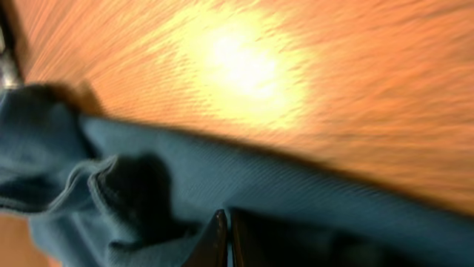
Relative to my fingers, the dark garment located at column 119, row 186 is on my left.
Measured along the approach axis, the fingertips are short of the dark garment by 22 mm.
